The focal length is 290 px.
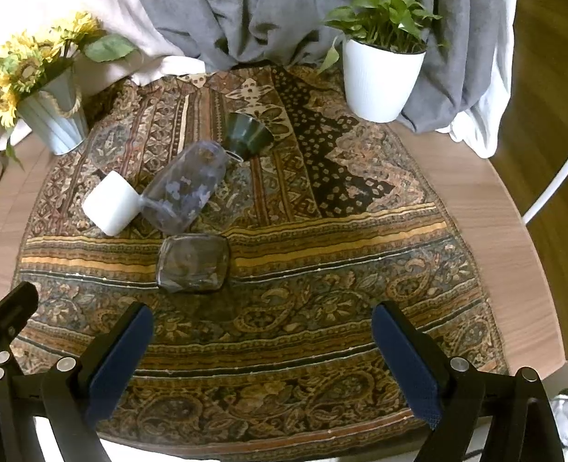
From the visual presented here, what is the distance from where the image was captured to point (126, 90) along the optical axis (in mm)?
524

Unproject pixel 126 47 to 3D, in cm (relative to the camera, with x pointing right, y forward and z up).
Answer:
(-28.1, 38.2, 33.6)

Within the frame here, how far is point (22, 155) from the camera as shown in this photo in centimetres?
45.8

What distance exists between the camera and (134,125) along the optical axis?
47.4 centimetres

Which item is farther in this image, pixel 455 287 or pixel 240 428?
pixel 455 287

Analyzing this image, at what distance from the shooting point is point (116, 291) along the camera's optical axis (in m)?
0.30

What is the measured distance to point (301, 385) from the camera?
252mm

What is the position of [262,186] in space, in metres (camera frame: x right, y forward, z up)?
(-0.030, 0.388, 0.061)

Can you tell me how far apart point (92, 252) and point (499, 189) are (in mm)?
659

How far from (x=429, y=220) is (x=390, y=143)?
6.26 inches

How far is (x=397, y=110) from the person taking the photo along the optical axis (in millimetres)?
458

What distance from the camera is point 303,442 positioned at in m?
0.22

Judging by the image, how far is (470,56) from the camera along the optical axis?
0.32 meters

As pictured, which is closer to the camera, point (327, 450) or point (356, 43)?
point (327, 450)

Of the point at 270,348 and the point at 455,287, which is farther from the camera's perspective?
the point at 455,287

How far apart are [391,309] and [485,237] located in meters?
0.35

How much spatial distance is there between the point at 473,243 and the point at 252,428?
0.36 m

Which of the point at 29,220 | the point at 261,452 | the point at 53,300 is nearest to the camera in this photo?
the point at 261,452

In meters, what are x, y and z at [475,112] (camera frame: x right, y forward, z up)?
(0.393, 0.445, 0.233)

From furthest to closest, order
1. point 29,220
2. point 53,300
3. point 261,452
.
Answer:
1. point 29,220
2. point 53,300
3. point 261,452

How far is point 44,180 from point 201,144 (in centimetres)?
36.0

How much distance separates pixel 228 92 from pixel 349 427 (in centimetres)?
58.9

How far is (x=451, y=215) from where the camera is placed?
1.197ft
